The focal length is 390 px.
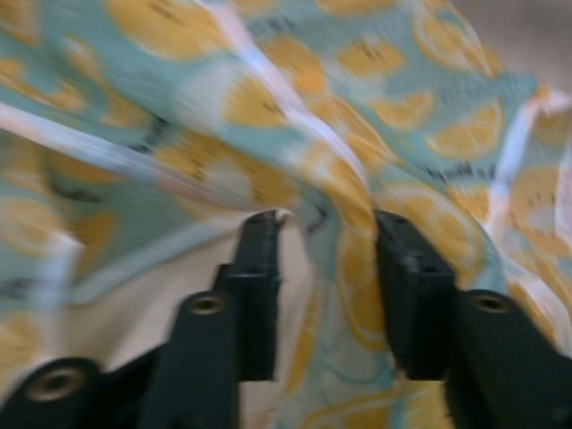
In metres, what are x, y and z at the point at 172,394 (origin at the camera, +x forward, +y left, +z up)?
(0.051, 0.015, -0.024)

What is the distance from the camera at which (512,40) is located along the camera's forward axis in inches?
10.29

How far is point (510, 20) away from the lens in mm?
273

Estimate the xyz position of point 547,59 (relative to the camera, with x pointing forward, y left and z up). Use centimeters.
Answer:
(25.3, -17.5, 10.3)

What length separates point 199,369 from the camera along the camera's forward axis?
56 mm

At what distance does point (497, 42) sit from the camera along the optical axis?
25.8cm

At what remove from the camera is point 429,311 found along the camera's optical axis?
75 mm

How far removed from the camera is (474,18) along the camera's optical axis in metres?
0.270

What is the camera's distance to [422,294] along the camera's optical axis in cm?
7.5

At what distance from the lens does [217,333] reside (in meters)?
0.063

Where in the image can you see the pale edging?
[510,161]

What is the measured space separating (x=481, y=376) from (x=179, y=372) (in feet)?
0.146
